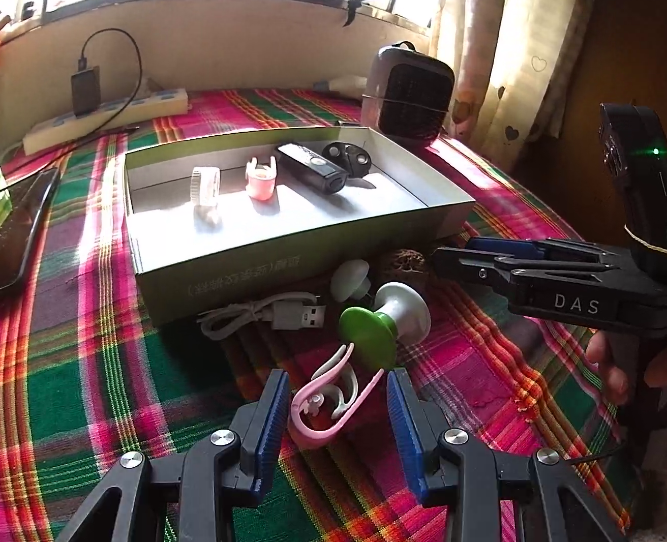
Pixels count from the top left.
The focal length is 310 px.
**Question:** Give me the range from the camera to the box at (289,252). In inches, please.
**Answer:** 6.1 inches

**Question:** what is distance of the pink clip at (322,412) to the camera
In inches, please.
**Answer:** 4.9 inches

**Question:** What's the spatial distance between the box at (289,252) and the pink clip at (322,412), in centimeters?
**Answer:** 7.8 centimeters

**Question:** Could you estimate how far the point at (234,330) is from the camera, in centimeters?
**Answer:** 14.2 centimeters

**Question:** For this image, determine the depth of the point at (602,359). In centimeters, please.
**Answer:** 11.5 centimeters

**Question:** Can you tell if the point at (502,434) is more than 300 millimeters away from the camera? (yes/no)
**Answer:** no

